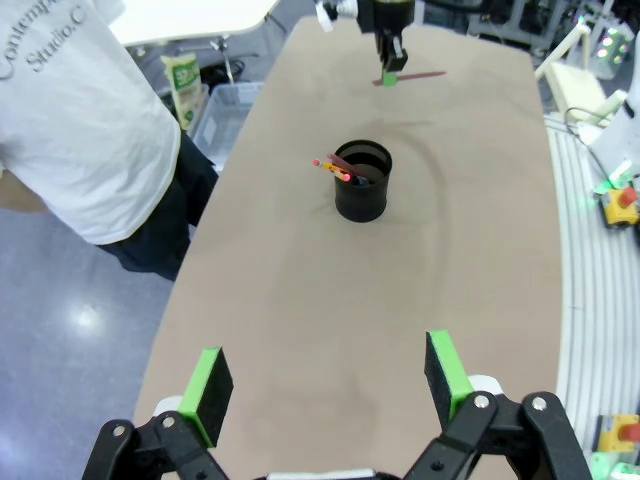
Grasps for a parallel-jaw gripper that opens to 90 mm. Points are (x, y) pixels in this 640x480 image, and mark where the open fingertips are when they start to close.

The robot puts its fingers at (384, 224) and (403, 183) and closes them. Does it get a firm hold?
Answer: No

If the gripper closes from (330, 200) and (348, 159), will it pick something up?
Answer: Yes

